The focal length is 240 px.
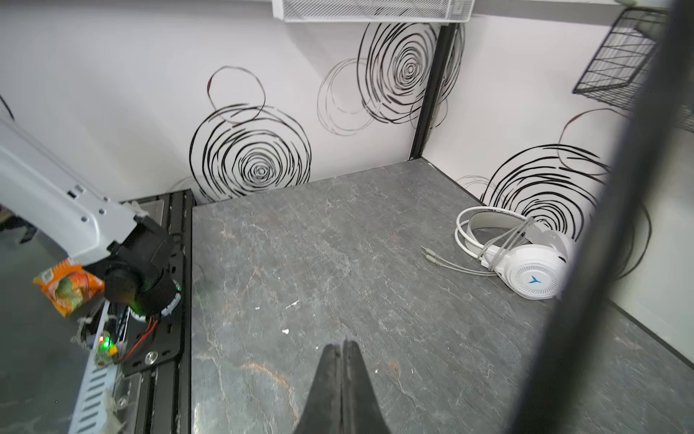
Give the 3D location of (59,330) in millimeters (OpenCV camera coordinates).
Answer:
(-425, 162, 367)

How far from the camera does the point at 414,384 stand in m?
0.343

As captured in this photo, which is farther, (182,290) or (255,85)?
(255,85)

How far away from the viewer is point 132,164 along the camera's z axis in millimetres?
555

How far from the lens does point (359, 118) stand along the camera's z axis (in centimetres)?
72.3

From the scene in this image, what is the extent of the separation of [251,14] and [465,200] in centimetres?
65.0

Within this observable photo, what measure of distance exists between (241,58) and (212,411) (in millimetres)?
596

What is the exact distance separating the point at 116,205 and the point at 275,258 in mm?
258

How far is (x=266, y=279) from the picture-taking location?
45.5 centimetres

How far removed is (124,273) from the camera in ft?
0.998

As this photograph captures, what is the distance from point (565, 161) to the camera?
20.36 inches

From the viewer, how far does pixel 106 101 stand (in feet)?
1.567

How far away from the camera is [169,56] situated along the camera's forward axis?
477 mm

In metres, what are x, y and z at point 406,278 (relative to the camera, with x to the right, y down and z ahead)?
(0.130, 0.114, 0.472)

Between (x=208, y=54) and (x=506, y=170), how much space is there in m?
0.745

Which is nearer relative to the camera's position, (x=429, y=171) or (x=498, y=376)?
(x=498, y=376)

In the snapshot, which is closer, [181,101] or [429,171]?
[181,101]
